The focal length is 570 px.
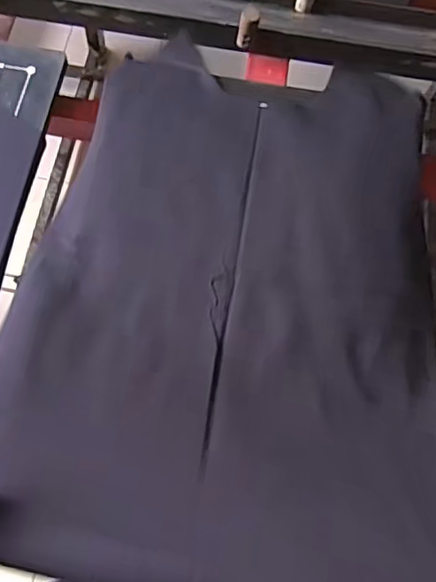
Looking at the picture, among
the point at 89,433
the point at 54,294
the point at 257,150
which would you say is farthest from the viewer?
the point at 257,150

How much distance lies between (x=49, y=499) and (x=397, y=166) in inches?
21.59

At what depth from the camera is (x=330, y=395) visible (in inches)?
24.61

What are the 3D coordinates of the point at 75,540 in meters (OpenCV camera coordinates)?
(-0.130, 0.223, 0.524)

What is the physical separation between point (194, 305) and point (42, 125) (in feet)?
1.053

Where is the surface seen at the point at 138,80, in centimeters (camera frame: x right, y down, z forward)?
(-11.1, -29.2, 75.6)

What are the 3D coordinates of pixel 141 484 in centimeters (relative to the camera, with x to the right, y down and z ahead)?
(-7.4, 18.1, 55.2)

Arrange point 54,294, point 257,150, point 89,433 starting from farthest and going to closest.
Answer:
point 257,150
point 54,294
point 89,433

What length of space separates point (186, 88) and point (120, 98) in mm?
91

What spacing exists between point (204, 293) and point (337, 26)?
1.510 feet

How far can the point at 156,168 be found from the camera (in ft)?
2.311

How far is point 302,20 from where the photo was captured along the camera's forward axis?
801mm

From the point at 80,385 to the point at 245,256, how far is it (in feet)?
0.781

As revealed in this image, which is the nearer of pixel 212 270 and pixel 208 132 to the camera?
pixel 212 270

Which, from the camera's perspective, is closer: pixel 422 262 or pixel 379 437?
pixel 379 437

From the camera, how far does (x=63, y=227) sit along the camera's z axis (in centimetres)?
67.9

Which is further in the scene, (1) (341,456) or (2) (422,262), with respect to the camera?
(2) (422,262)

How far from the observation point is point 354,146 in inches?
28.83

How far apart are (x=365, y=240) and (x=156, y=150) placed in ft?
0.928

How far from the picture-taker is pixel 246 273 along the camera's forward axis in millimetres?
665

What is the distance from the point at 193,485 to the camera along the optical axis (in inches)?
21.93

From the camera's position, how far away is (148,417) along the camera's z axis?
58.5cm

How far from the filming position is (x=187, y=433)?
1.903ft
